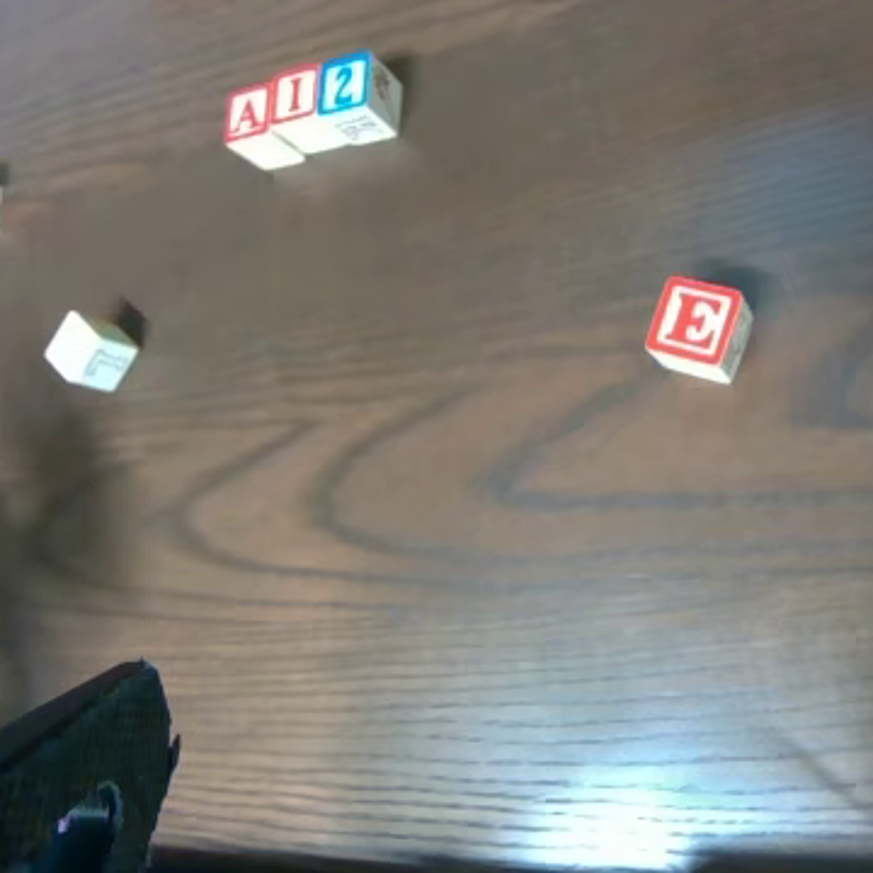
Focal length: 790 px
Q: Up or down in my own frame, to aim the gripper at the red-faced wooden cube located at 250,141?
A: Up
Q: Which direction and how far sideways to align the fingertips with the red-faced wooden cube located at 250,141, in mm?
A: Left 153 millimetres
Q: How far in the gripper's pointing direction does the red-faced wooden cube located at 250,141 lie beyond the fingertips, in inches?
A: 14.3 inches
